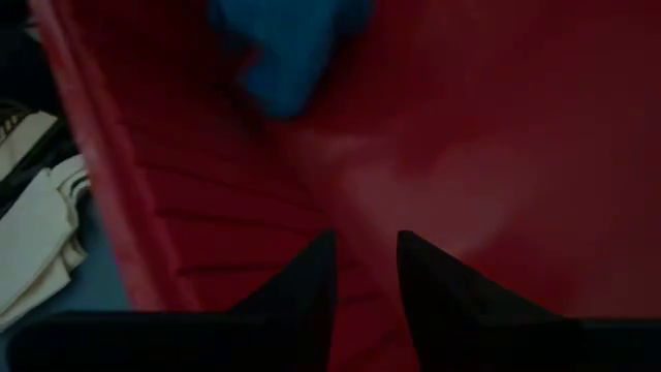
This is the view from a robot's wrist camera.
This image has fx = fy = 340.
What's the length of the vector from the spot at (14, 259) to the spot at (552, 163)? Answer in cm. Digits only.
61.1
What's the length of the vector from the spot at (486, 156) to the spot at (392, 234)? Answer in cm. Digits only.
9.1
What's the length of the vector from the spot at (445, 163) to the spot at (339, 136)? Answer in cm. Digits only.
10.0
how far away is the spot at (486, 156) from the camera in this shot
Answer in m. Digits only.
0.247
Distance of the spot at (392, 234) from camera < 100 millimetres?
No.
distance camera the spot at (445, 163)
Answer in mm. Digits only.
260
